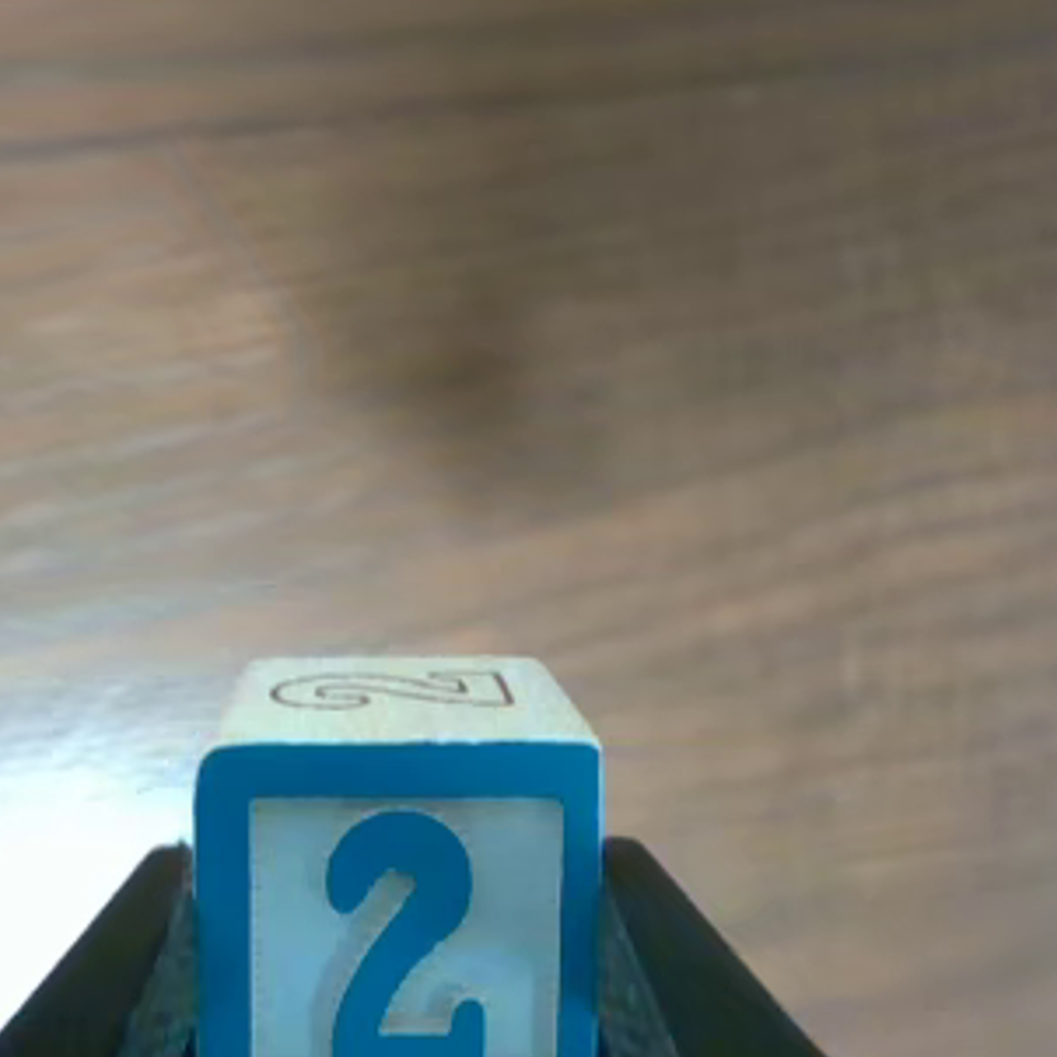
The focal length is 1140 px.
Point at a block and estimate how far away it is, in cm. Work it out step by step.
Location: (400, 768)
Edge pixels: (197, 890), (596, 890)
Size in the image = 596 - 197 = 399 px
True size ≈ 2.8 cm
Depth = focal length * true size / size in the image = 1140 * 2.8 / 399 = 8.0 cm
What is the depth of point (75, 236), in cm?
16.2
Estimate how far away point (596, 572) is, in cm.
16.8
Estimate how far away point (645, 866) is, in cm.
8.5
